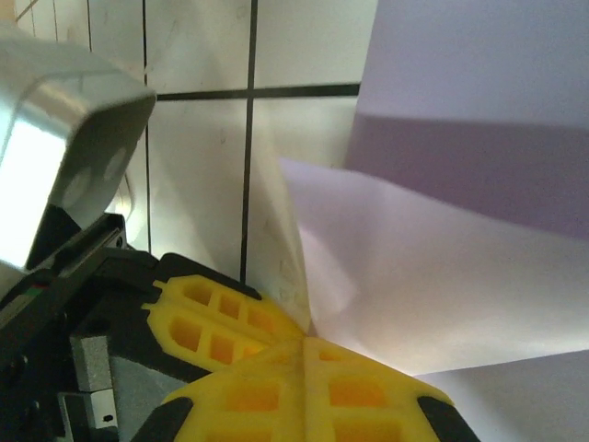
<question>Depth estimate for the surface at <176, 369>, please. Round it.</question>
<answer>It's about 0.09 metres away.</answer>
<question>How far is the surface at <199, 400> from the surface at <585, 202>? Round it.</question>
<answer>I'd say 0.08 metres.</answer>
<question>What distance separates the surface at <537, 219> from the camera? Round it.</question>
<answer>Maybe 0.08 metres.</answer>
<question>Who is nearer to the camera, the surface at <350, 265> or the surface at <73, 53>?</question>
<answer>The surface at <73, 53>, by the look of it.</answer>
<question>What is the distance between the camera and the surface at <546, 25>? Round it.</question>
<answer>0.07 metres from the camera.</answer>
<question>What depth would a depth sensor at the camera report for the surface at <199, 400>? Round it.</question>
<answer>The depth is 0.06 metres.</answer>
